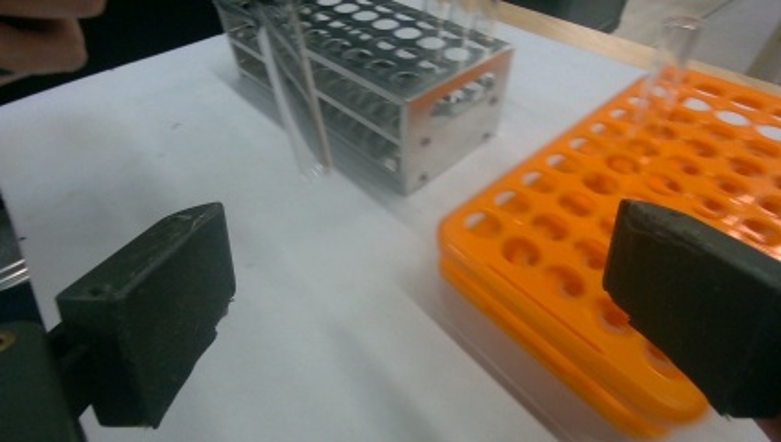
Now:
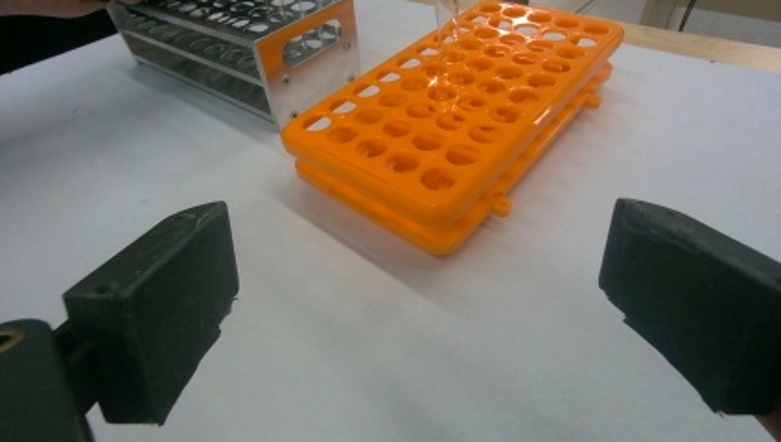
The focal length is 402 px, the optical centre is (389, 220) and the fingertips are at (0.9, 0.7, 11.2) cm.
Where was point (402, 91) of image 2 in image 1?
[585, 190]
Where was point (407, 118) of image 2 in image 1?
[603, 238]
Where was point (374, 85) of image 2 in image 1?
[542, 172]
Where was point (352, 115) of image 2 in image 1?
[518, 212]
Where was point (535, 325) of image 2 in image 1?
out of view
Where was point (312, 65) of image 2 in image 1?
[454, 123]
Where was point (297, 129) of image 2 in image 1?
[456, 227]
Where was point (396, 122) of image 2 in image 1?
[587, 240]
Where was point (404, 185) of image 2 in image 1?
[625, 360]
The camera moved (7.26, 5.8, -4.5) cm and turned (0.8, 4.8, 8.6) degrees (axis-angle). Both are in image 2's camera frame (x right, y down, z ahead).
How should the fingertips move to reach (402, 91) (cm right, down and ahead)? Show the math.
Match in image 1: (585, 190)
Lens distortion: small
Corrected for the turn = (585, 190) rotated by (-0.8, -4.8, -8.6) degrees = (539, 171)
Shift in x = 539 - 402 = 137 px
Pixels from centre = 539 - 389 = 150 px
Depth = (focal length * move right - pixels from centre * move ahead) / shift = (402 * 7.26 - 150 * (-4.5)) / 137 = (2918.52 - (-675)) / 137 = 3593.52 / 137 = 26.2 cm
Right of the camera = (x - centre x) * depth / focal length = (402 - 389) * 26.2 / 402 = 0.8 cm
Down from the camera = (y - centre y) * depth / focal length = (91 - 220) * 26.2 / 402 = -8.4 cm
Offset = (right, down, depth) - fingertips = (0.8, -8.4, 26.2) - (0.9, 0.7, 11.2) = (-0.1, -9.1, 15.0) cm
Between the fingers? no
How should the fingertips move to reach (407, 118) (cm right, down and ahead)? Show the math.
Match in image 1: (603, 238)
Lens distortion: small
Corrected for the turn = (603, 238) rotated by (-0.8, -4.8, -8.6) degrees = (562, 214)
Shift in x = 562 - 407 = 155 px
Pixels from centre = 562 - 389 = 173 px
Depth = (focal length * move right - pixels from centre * move ahead) / shift = (402 * 7.26 - 173 * (-4.5)) / 155 = (2918.52 - (-778.5)) / 155 = 3697.02 / 155 = 23.9 cm
Right of the camera = (x - centre x) * depth / focal length = (407 - 389) * 23.9 / 402 = 1.1 cm
Down from the camera = (y - centre y) * depth / focal length = (118 - 220) * 23.9 / 402 = -6.1 cm
Offset = (right, down, depth) - fingertips = (1.1, -6.1, 23.9) - (0.9, 0.7, 11.2) = (0.2, -6.8, 12.7) cm
Between the fingers? no
